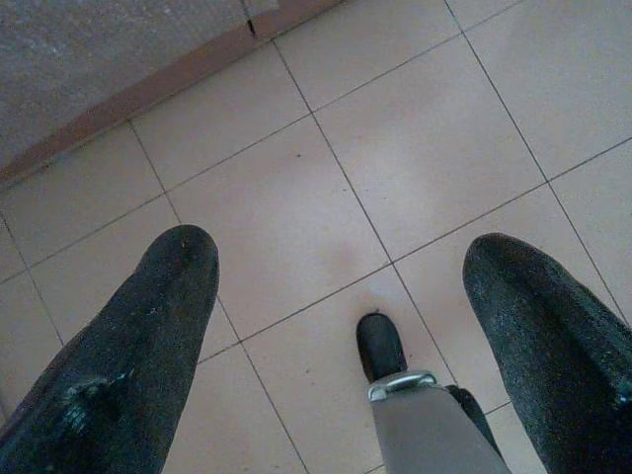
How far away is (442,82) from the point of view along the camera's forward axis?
2.220ft

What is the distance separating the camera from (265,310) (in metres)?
0.69

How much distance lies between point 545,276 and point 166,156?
722mm

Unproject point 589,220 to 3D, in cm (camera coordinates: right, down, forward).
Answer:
(45.3, -2.3, 65.6)

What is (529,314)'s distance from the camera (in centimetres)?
7.3

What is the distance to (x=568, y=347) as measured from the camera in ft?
0.21

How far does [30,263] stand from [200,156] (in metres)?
0.38

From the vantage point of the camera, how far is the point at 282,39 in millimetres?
694

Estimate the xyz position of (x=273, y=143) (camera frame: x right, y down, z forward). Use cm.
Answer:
(-7.8, -16.0, 69.7)

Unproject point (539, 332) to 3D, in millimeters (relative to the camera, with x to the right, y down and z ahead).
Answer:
(40, 17, 70)

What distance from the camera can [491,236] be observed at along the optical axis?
9.8cm

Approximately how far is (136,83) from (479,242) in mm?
649

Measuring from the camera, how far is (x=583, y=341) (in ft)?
0.20

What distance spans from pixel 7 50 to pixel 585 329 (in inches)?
22.48

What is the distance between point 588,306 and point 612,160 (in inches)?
29.42

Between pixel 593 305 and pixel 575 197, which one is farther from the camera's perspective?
pixel 575 197

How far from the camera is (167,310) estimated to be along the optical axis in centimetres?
7.0

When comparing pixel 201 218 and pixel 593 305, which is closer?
pixel 593 305

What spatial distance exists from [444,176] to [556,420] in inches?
25.35

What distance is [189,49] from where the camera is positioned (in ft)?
1.90
